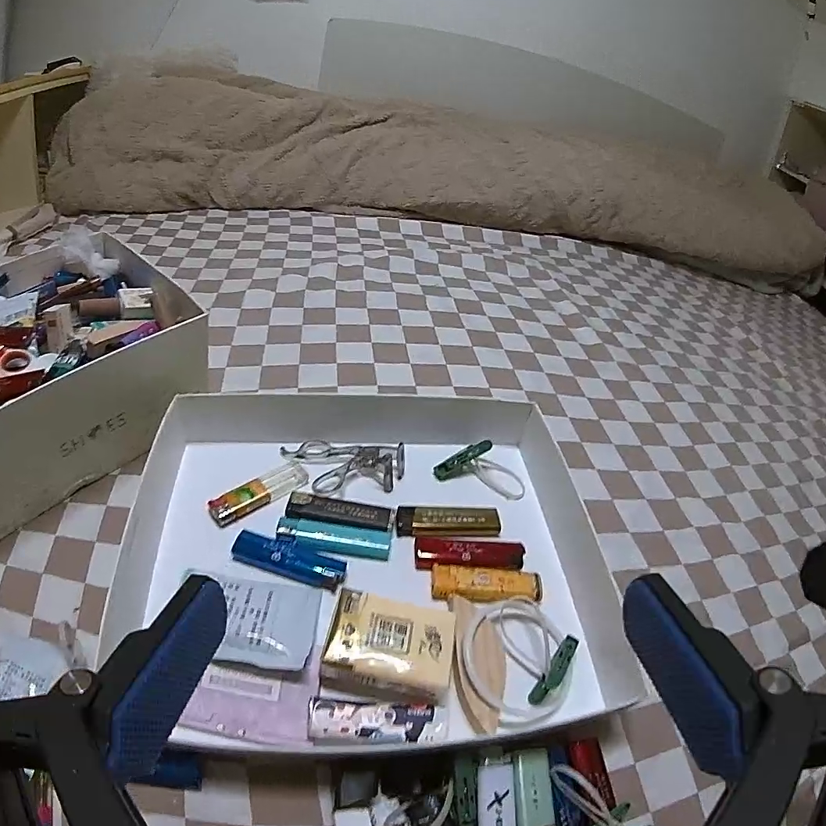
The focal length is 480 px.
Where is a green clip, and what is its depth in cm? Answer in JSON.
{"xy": [463, 458], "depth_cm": 39.6}
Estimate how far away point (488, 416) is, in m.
0.418
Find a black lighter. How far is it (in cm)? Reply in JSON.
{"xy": [340, 511], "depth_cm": 34.3}
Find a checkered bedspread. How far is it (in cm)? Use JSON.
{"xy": [659, 375], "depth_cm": 58.7}
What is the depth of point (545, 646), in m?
0.294
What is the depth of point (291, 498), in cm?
34.6
